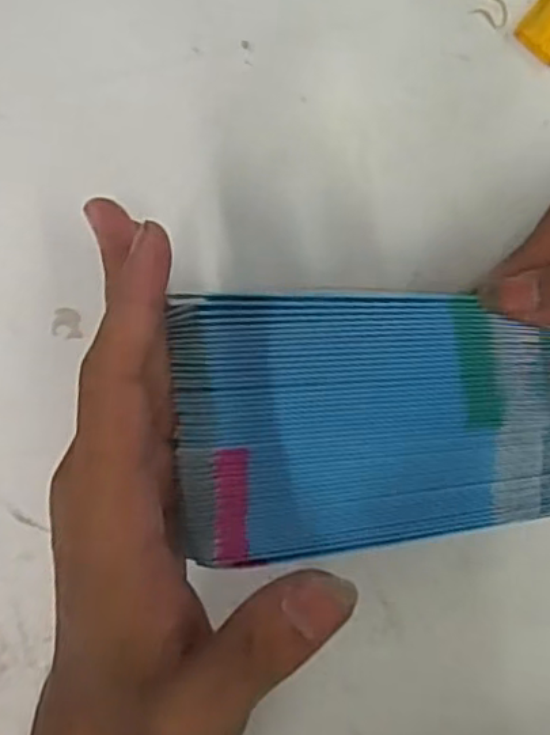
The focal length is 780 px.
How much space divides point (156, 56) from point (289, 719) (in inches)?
11.43

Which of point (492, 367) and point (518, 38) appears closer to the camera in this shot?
point (492, 367)

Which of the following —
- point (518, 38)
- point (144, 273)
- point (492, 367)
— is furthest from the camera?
point (518, 38)

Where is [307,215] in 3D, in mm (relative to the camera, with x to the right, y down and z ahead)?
(14, -65, 321)

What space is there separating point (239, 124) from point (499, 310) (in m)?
0.135

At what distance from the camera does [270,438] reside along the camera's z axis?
0.280m

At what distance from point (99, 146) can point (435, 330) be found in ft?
0.522

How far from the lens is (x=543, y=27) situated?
294 mm

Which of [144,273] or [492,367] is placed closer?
[144,273]

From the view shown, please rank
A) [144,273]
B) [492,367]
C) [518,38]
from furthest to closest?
1. [518,38]
2. [492,367]
3. [144,273]

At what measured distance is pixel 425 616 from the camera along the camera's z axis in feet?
1.151

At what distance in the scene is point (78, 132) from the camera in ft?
1.057

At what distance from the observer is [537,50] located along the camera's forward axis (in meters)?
0.297

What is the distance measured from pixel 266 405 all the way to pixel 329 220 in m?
0.089

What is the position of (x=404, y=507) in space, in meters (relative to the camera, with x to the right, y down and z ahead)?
(0.047, 0.048, 0.282)

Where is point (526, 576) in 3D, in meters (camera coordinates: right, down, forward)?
(0.110, 0.089, 0.342)

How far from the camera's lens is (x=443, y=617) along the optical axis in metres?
0.349

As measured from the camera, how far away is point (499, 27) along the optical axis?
0.300 meters

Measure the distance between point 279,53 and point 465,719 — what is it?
0.297 meters

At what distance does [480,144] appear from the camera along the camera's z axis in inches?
12.16

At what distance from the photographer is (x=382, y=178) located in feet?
1.033

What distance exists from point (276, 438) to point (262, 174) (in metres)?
0.113
